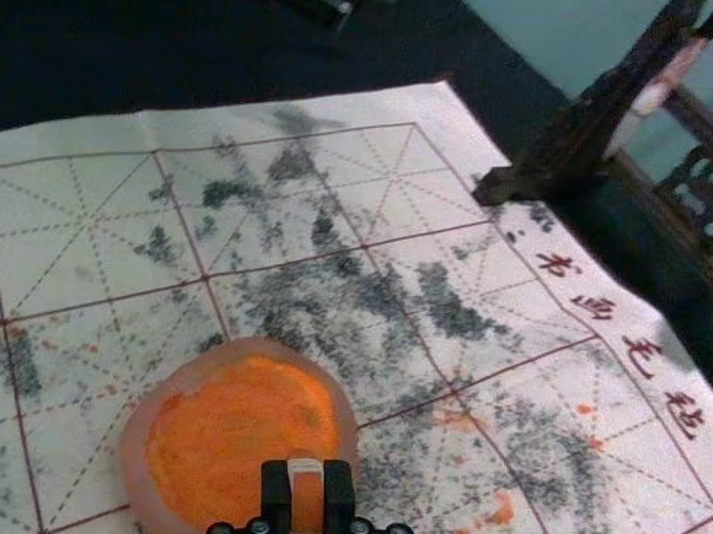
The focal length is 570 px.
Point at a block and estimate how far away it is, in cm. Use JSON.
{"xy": [307, 504], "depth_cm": 14.8}
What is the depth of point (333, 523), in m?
0.141
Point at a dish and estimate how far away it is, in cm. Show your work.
Pixel: (241, 433)
Endpoints: (124, 489), (340, 387)
Size in the image = √((340 - 124)² + (489 - 387)²) = 239 px
Actual size ≈ 10.1 cm
Depth = focal length × actual size / size in the image = 570 × 10.1 / 239 = 24.1 cm
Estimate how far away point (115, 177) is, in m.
0.329
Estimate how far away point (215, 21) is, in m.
0.447
